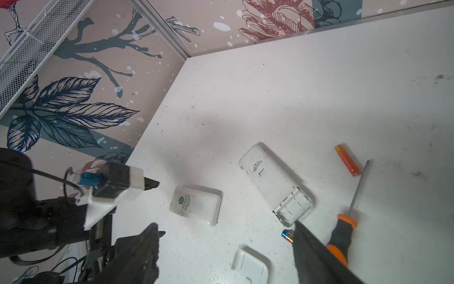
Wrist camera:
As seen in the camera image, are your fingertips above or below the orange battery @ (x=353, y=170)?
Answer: below
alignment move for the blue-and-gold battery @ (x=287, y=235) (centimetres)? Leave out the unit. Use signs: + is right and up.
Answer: [8.5, -11.7]
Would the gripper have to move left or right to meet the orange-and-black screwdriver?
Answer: right
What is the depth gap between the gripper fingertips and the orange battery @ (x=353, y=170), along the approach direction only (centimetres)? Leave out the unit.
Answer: 10.2
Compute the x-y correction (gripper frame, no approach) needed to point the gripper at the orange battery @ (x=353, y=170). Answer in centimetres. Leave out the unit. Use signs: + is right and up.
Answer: [16.5, -3.7]
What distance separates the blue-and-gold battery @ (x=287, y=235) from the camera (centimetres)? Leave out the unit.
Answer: 21.5
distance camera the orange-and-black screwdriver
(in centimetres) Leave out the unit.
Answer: 17.6
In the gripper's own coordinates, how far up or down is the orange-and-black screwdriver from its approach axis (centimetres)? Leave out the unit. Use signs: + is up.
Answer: -8.8
